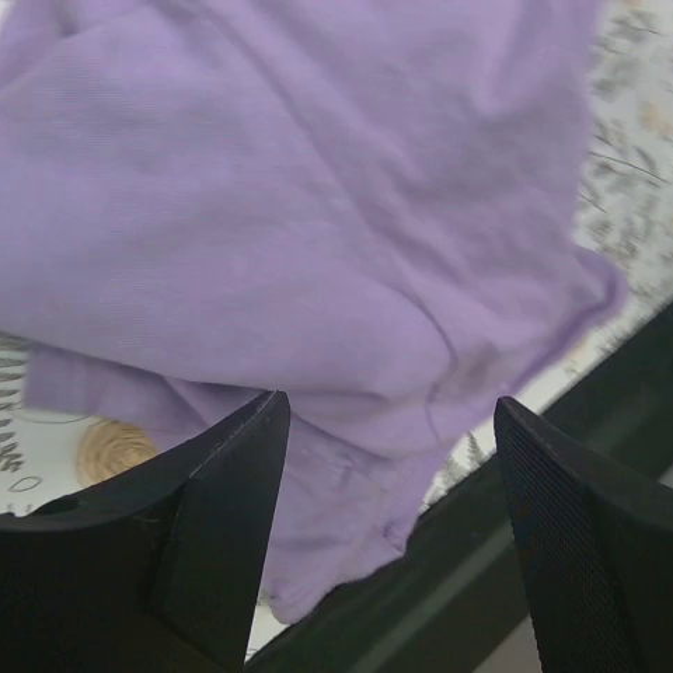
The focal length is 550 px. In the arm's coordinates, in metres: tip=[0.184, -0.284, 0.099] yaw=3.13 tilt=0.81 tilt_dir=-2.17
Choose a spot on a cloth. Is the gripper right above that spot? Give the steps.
Cloth: pixel (310, 199)
Spot straight below the gripper: (332, 374)
Error right in the picture ≈ -0.008 m
Error up in the picture ≈ 0.055 m
Picture right, in the arm's axes = (cos(yaw), sin(yaw)) = (cos(3.13), sin(3.13)) = (-1.000, 0.012)
Picture up, in the arm's axes = (-sin(yaw), cos(yaw)) = (-0.012, -1.000)
Move = error right × picture right + error up × picture up = -0.008 × (-1.000, 0.012) + 0.055 × (-0.012, -1.000) = (0.007, -0.055) m
Goal = tip + move = (0.184, -0.284) + (0.007, -0.055) = (0.191, -0.339) m
Length of the move = √(0.007² + (-0.055)²) = 0.055 m
Lined up (within 0.02 m)? 0.055 ≥ 0.02, so no
